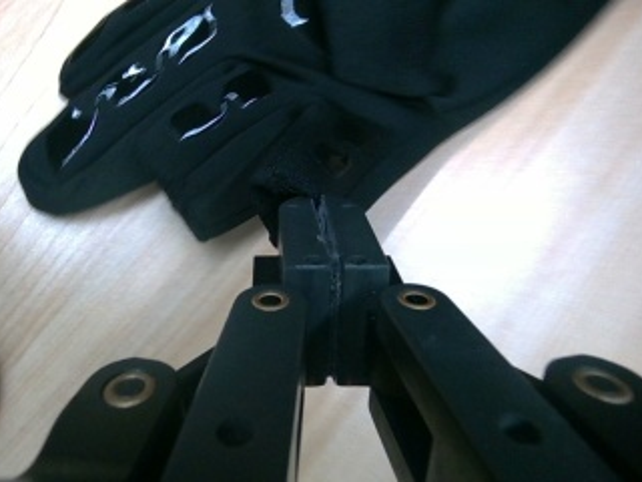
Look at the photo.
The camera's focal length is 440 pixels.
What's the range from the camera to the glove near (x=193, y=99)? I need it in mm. 124 mm
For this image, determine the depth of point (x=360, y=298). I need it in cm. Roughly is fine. 9 cm
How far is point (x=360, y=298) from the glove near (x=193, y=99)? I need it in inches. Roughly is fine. 3 in
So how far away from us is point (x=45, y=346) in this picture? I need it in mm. 129 mm
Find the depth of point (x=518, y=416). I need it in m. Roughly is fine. 0.05 m
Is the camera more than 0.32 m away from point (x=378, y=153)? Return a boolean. False
